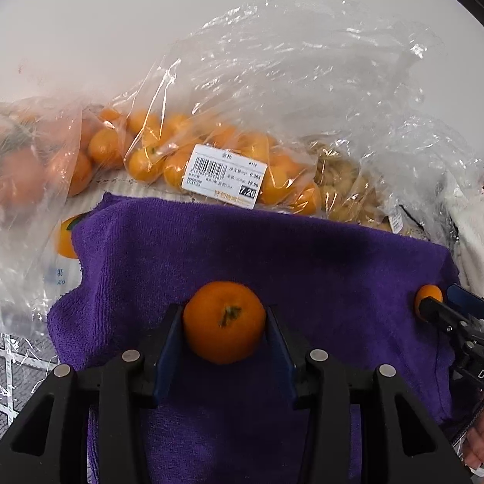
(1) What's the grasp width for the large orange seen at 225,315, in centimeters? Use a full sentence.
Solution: The real-world width of the large orange seen at 225,315 is close to 3.7 cm.
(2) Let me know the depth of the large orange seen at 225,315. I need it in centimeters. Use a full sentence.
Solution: The large orange seen at 225,315 sits 9.9 cm from the camera.
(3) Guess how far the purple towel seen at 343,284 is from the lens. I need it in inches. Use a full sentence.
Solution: The purple towel seen at 343,284 sits 6.4 in from the camera.
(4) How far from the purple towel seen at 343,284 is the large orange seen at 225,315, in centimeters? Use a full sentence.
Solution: The direct distance between the large orange seen at 225,315 and the purple towel seen at 343,284 works out to 11.1 cm.
